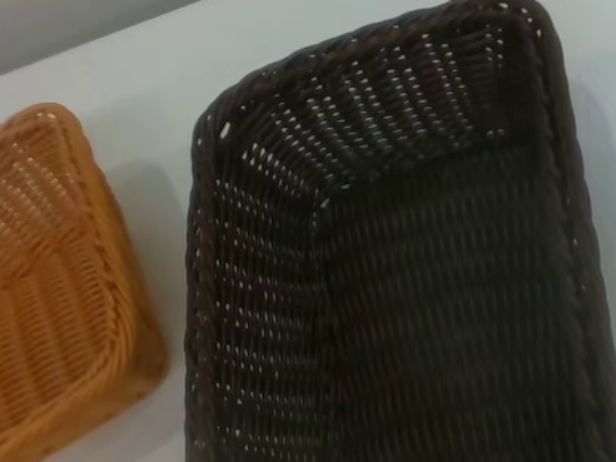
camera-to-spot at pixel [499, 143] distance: 518 mm
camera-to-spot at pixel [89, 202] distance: 513 mm
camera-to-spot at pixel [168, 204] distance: 627 mm
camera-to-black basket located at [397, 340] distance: 495 mm
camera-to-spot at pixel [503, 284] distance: 482 mm
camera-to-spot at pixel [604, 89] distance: 514 mm
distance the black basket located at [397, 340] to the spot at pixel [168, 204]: 211 mm
